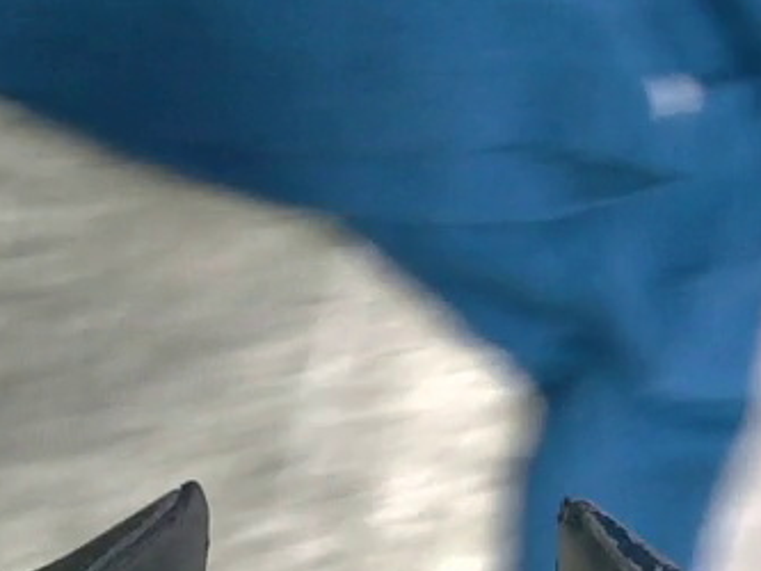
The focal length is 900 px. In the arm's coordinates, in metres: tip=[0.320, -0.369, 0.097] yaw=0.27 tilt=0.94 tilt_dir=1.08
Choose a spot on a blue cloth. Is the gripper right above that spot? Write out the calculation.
Blue cloth: pixel (526, 65)
Spot straight below the gripper: (147, 414)
Error right in the picture ≈ 0.089 m
Error up in the picture ≈ 0.081 m
Picture right, in the arm's axes = (cos(yaw), sin(yaw)) = (cos(0.27), sin(0.27)) = (0.964, 0.267)
Picture up, in the arm's axes = (-sin(yaw), cos(yaw)) = (-0.267, 0.964)
Move = error right * picture right + error up * picture up = 0.089 * (0.964, 0.267) + 0.081 * (-0.267, 0.964) = (0.064, 0.102) m
New position = tip + move = (0.320, -0.369) + (0.064, 0.102) = (0.384, -0.267) m
Length of the move = sqrt(0.064^2 + 0.102^2) = 0.120 m
Lined up (within 0.02 m)? 0.120 >= 0.02, so no
